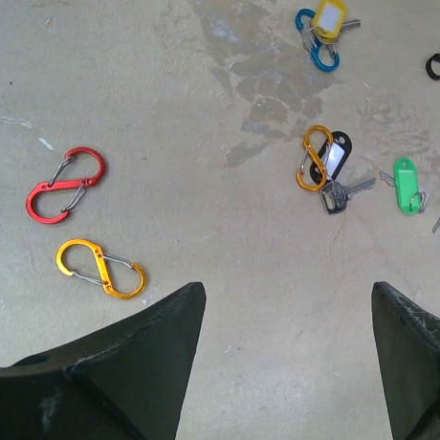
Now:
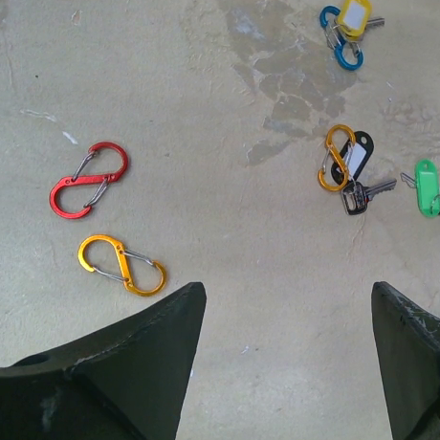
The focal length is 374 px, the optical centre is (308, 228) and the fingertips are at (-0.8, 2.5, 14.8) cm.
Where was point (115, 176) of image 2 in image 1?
[93, 180]
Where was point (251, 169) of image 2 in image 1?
[229, 171]
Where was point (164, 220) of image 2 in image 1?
[142, 223]
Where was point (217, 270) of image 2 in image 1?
[197, 271]
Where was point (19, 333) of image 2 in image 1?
out of view
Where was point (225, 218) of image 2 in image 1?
[204, 220]
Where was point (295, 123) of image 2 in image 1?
[272, 125]
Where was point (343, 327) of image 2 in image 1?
[325, 325]
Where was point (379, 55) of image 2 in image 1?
[355, 56]
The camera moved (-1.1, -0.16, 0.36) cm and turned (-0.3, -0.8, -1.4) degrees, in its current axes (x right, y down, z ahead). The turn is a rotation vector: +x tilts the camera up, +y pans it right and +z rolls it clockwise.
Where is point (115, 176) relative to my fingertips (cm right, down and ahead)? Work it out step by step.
Match in image 1: (93, 180)
Lens distortion: small, but the parallax is too slight for a reliable depth
Depth by eye: about 21.8 cm
Right of the camera = (x - centre x) * depth / focal length = (115 - 308) * 21.8 / 374 = -11.2 cm
Down from the camera = (y - centre y) * depth / focal length = (176 - 228) * 21.8 / 374 = -3.0 cm
From the fingertips = (right, down, depth) - fingertips = (-11.2, -3.0, 21.8) - (-0.8, 2.5, 14.8) = (-10.4, -5.5, 7.0) cm
Would closing now pinch that exact spot? no
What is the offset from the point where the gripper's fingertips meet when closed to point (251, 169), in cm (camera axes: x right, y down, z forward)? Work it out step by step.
Match in image 1: (229, 171)
Lens distortion: small
Without the rotation = (229, 171) rotated by (0.3, 0.8, 1.4) degrees = (236, 167)
Parallax in x = 236 - 251 = -15 px
Pixels from centre = 236 - 308 = -72 px
Depth = (focal length * move right - pixels from centre * move ahead) / parallax = (374 * (-1.1) - (-72) * 0.36) / (-15) = (-411.4 - (-25.92)) / (-15) = -385.48 / (-15) = 25.7 cm
Right of the camera = (x - centre x) * depth / focal length = (251 - 308) * 25.7 / 374 = -3.9 cm
Down from the camera = (y - centre y) * depth / focal length = (169 - 228) * 25.7 / 374 = -4.1 cm
From the fingertips = (right, down, depth) - fingertips = (-3.9, -4.1, 25.7) - (-0.8, 2.5, 14.8) = (-3.1, -6.6, 10.9) cm
Would closing now pinch that exact spot? no
